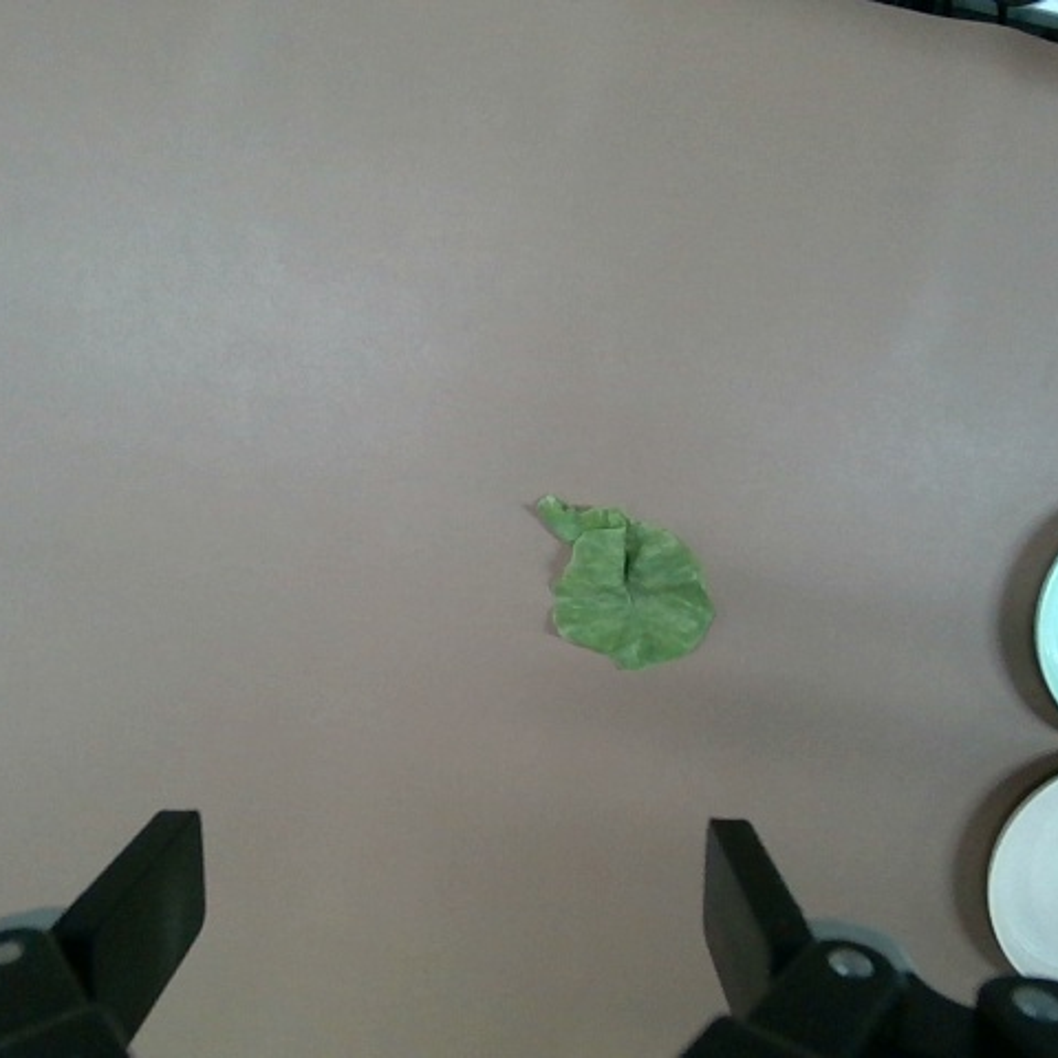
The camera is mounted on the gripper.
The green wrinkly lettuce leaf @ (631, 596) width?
Around 10.4 cm
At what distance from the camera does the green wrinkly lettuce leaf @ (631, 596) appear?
Around 61.0 cm
